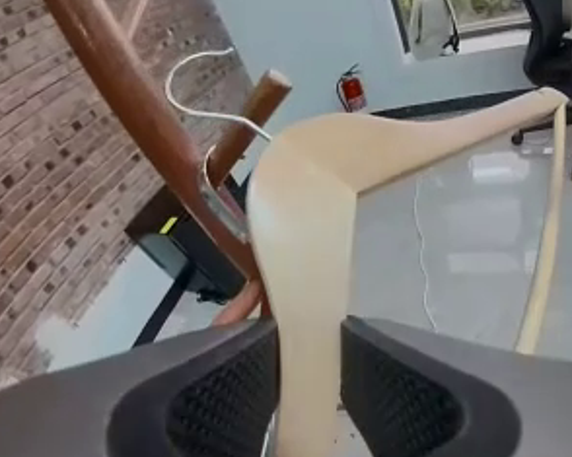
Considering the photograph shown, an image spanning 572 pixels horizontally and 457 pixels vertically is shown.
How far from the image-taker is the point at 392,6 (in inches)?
54.84

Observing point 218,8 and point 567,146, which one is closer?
point 567,146

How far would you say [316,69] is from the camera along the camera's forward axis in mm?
1789

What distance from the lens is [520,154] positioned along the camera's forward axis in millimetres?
1160

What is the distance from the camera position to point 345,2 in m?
1.38

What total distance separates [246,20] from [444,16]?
127.8cm

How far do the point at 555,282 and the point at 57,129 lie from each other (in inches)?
76.38

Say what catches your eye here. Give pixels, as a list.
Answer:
- hanger (312, 201)

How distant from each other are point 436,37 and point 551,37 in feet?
2.36

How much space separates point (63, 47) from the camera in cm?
93.4

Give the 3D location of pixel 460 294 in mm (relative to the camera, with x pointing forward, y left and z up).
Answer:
(927, -592, -247)

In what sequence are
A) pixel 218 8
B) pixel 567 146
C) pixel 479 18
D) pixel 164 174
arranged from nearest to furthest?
pixel 164 174 → pixel 567 146 → pixel 479 18 → pixel 218 8

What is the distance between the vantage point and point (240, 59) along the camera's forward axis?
1.90 meters

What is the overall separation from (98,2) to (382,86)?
193.1 cm

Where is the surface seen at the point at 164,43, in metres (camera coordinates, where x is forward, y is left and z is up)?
(1.358, 0.693, 0.994)

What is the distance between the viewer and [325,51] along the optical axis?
166.6cm

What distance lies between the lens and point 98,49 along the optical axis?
128 mm

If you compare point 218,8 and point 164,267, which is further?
point 218,8
